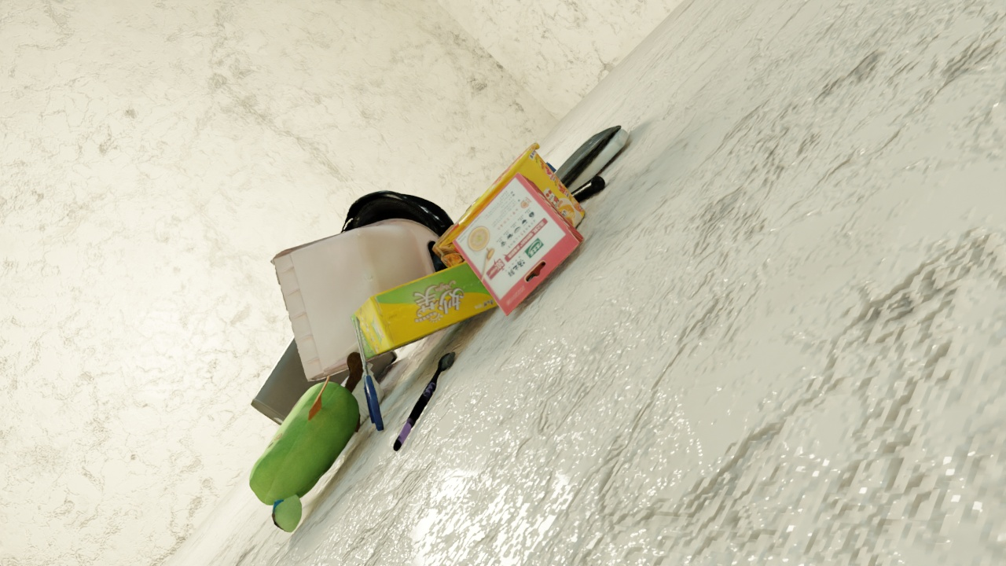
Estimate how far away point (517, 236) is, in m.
0.78
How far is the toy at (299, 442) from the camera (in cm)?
96.3
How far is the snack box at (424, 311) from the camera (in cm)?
97.5
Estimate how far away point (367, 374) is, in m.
0.95
